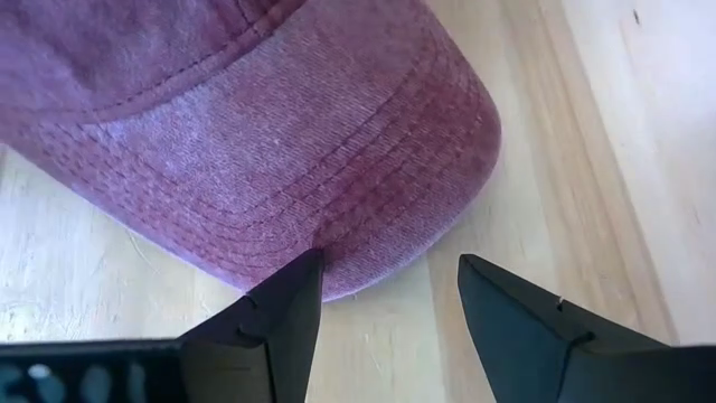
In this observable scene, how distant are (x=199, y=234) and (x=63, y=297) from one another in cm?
7.0

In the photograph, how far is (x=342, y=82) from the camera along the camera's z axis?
0.392ft

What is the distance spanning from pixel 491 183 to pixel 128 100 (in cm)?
13.5

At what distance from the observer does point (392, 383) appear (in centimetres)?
12.2

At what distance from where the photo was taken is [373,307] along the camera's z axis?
0.129m

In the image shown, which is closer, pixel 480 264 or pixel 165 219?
pixel 480 264

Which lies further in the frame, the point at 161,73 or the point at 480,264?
the point at 161,73

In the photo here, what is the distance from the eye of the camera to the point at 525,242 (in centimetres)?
13.0

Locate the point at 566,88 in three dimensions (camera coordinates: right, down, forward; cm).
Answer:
(8.2, -4.6, 14.3)

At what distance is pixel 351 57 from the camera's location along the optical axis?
0.122 metres

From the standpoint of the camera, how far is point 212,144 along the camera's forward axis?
0.121m

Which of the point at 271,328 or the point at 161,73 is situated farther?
the point at 161,73

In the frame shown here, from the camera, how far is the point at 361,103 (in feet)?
0.388

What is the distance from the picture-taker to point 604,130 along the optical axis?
0.138 meters

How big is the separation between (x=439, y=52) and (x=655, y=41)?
3.73 inches

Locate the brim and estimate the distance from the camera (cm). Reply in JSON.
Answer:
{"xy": [369, 213], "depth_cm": 11.6}

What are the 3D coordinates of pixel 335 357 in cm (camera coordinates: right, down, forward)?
(-0.9, 5.3, 12.5)

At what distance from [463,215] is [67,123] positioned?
14.7 cm
